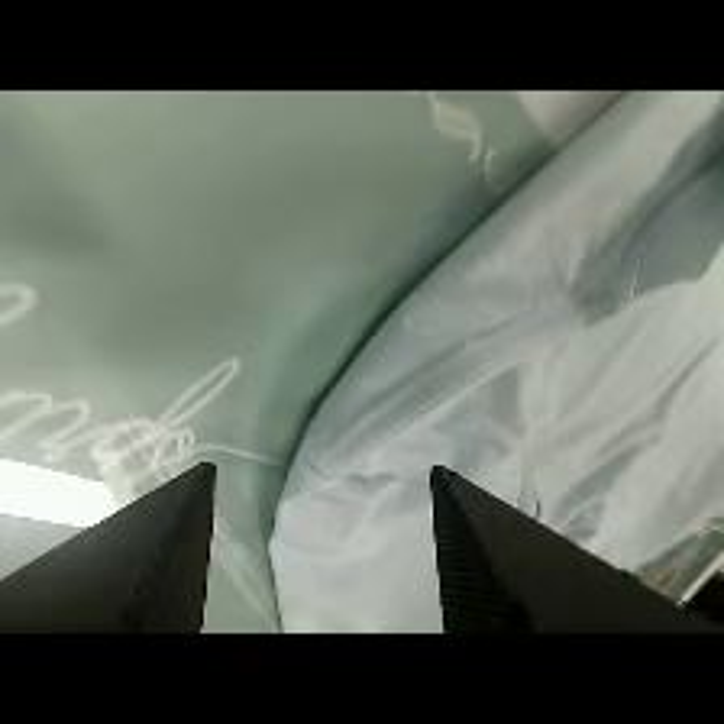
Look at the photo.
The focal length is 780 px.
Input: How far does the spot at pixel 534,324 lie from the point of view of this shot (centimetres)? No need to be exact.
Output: 30 centimetres
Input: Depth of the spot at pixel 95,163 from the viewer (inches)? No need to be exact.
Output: 6 inches
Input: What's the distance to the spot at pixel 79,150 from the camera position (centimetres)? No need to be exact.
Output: 16 centimetres
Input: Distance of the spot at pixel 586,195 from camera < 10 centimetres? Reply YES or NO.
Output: NO
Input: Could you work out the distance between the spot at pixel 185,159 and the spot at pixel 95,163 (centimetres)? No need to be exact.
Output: 2 centimetres
